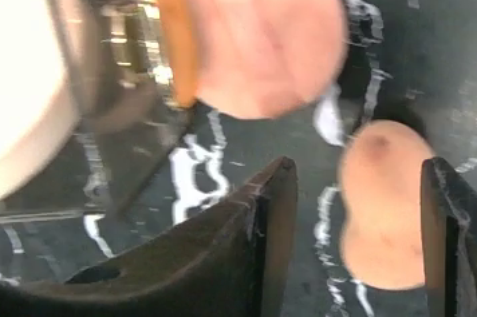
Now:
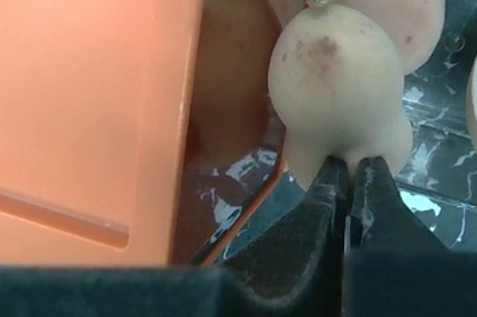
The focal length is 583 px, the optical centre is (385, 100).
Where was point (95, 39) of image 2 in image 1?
out of view
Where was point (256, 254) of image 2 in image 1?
on the gripper
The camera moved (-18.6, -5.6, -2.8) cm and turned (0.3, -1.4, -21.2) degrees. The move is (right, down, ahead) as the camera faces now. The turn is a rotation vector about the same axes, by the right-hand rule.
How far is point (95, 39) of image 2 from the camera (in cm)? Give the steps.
Same point in image 1: out of view, so can't triangulate
Depth by eye ≈ 9.8 cm
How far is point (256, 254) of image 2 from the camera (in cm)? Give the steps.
Same point in image 1: it moves with the camera, so can't triangulate
Depth by eye ≈ 8.4 cm
